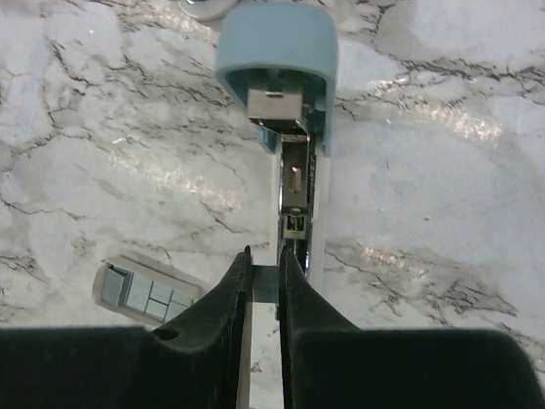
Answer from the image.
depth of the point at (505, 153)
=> 185 millimeters
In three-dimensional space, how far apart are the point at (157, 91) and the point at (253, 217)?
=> 84 millimeters
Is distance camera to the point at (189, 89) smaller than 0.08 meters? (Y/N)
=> N
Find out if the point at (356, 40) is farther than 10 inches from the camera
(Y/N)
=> N
